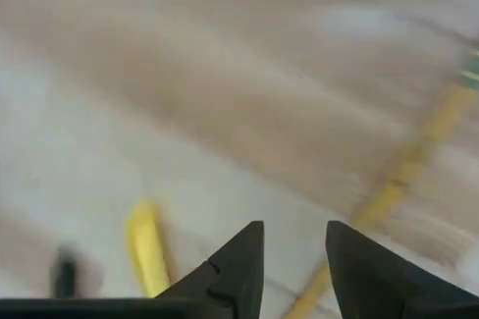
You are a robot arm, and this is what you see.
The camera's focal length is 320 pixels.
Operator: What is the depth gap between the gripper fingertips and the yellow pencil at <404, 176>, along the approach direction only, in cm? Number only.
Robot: 2.3
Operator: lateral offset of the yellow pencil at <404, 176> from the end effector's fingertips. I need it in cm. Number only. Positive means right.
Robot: +4.5
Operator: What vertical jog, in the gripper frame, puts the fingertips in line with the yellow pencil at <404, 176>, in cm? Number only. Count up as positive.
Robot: +1.3
